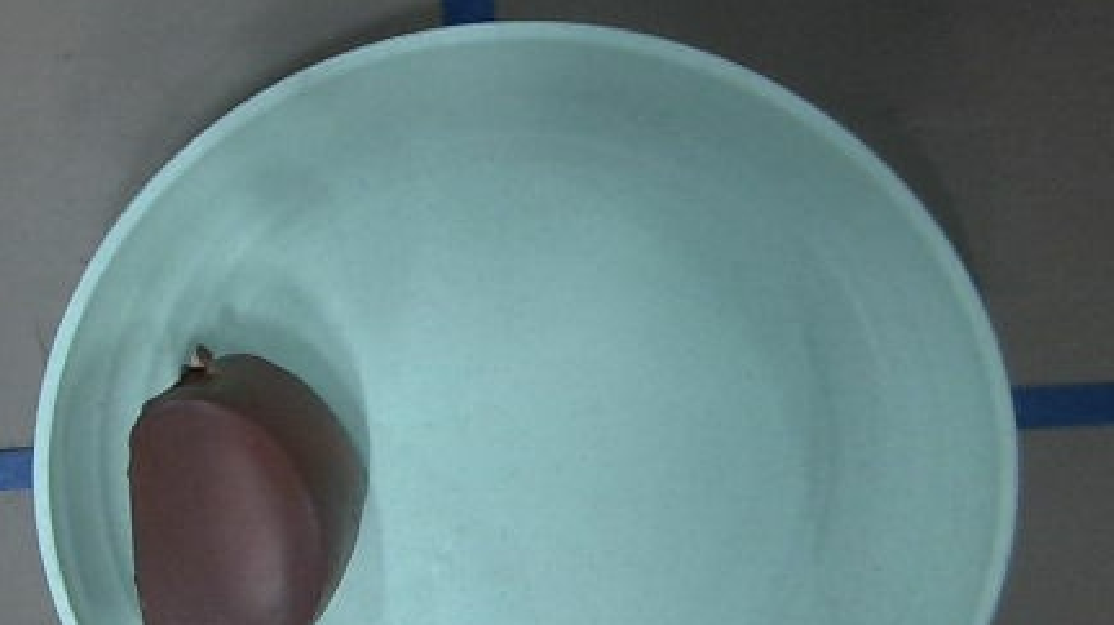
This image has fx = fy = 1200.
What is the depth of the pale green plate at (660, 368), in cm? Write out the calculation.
Physical span ≈ 19.7 cm
Edges: (37, 470), (1014, 470)
Span in pixels = 1014 - 37 = 977 px
Depth = focal length * physical span / span in pixels = 1200 * 19.7 / 977 = 24.2 cm
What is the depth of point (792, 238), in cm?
24.4
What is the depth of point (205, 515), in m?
0.23
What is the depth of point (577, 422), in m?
0.26
